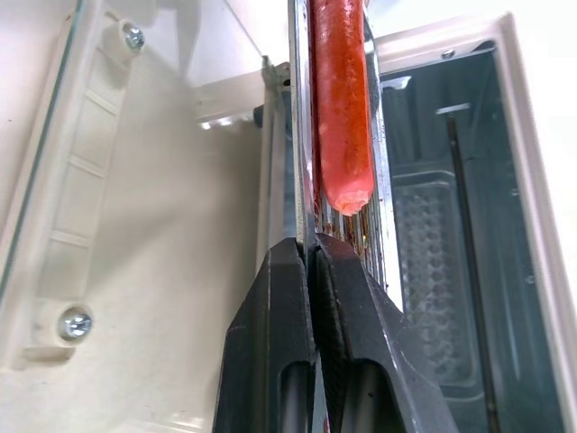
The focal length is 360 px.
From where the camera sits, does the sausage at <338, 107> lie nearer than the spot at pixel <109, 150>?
Yes
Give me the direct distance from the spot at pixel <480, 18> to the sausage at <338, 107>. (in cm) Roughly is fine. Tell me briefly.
Approximately 18 cm.
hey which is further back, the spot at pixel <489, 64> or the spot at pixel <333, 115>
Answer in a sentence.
The spot at pixel <489, 64> is the more distant one.
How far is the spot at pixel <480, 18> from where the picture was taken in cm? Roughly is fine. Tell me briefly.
Looks like 22 cm.
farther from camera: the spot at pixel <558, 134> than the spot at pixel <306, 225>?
Yes
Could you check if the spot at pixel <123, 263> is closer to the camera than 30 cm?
Yes
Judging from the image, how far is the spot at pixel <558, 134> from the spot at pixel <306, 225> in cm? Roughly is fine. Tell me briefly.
About 17 cm.
